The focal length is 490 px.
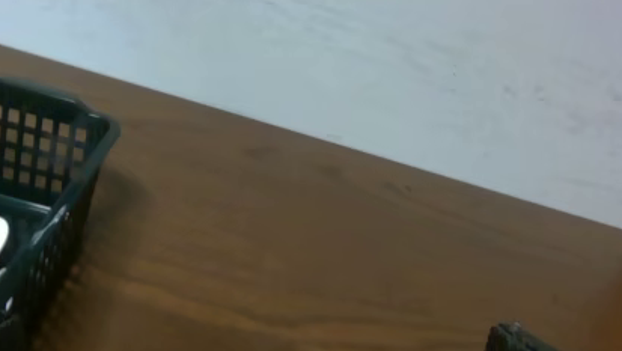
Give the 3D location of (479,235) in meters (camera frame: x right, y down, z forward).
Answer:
(0.179, 0.065, 0.552)

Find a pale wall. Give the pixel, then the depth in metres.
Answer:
(377, 30), 0.565 metres

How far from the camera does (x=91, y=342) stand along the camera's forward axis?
10.61 inches

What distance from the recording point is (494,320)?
42.9cm

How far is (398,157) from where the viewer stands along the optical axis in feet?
2.117

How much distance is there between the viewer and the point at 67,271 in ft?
0.997

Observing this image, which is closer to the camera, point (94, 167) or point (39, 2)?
point (94, 167)

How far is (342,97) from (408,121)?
88 mm

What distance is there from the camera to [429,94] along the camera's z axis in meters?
0.604

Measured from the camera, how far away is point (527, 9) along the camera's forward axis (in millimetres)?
562

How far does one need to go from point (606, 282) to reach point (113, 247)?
20.09 inches

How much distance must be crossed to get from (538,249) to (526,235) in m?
0.024

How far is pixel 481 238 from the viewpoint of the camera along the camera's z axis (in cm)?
54.7

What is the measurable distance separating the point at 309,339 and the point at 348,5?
1.217 ft

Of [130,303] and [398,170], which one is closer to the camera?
[130,303]

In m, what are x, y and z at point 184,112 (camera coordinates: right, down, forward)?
(-0.150, -0.075, 0.566)

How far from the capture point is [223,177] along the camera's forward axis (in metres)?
0.474

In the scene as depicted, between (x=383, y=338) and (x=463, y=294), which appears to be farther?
(x=463, y=294)
